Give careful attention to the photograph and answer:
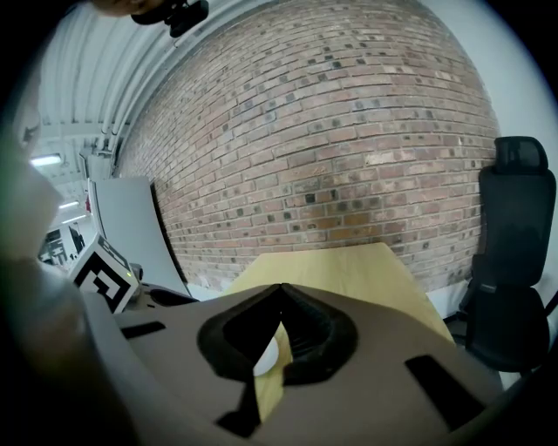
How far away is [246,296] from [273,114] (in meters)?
0.69

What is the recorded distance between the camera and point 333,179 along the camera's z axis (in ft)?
1.68

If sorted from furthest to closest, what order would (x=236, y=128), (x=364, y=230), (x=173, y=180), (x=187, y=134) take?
(x=173, y=180) → (x=187, y=134) → (x=236, y=128) → (x=364, y=230)

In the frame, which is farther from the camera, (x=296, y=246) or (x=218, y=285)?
(x=218, y=285)

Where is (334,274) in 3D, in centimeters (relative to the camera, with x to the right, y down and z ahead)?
(17.7, 18.3, 39.3)

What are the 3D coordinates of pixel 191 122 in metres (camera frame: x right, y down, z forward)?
(-0.601, -0.656, 0.667)

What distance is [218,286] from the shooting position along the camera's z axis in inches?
38.26

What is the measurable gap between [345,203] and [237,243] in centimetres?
62.7

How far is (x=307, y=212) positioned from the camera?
22.99 inches

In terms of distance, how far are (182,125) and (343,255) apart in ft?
4.21

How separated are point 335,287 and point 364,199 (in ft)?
1.21

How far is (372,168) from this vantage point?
0.45 m

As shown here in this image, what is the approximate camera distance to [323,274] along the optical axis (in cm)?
40.9

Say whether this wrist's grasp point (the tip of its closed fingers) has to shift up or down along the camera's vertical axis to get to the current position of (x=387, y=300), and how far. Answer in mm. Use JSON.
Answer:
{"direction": "down", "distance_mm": 140}

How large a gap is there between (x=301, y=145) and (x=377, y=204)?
1.339 ft

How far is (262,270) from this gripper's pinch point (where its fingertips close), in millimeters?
462

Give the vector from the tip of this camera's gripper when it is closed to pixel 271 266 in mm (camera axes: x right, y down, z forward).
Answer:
(-31, 153, 449)

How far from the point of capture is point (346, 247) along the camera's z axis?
0.55 m

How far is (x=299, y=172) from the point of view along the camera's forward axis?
55.0cm

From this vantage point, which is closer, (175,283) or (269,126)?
(269,126)

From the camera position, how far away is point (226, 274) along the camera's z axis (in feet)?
2.92

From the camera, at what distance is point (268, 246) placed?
0.70m

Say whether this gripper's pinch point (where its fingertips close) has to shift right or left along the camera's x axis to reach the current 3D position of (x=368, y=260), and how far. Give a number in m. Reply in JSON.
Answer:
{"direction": "right", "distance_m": 0.324}

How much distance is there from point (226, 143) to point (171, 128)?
675 mm

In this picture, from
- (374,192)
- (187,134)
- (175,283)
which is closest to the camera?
(374,192)

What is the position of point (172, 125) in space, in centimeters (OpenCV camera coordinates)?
(-86.2, -74.6, 73.6)

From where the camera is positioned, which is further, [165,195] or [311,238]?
[165,195]
